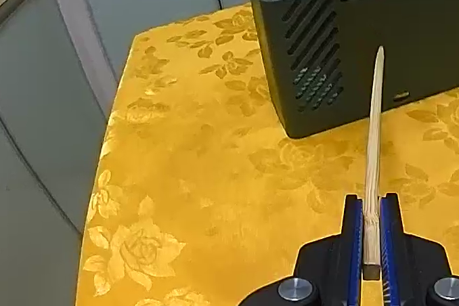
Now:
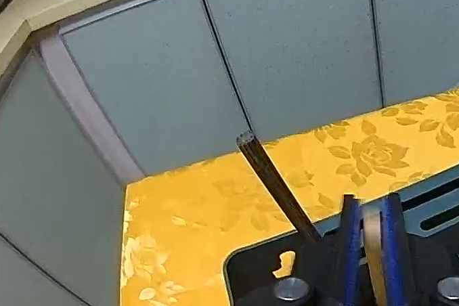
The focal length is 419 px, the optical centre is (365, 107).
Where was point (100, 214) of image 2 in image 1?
[87, 145]
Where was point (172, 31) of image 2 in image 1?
out of view
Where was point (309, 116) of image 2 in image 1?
hidden
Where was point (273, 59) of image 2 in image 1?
hidden
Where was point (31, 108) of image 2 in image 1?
[41, 26]
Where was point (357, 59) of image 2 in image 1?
hidden
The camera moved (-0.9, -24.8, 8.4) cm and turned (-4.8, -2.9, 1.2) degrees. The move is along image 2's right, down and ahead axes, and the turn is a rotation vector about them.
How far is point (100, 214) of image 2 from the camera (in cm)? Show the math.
Same point in image 1: (87, 145)
Lens distortion: too large to triangulate
Depth ~ 92.2 cm
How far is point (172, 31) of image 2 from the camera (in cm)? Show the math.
Same point in image 1: out of view, so can't triangulate
Depth ~ 85.7 cm
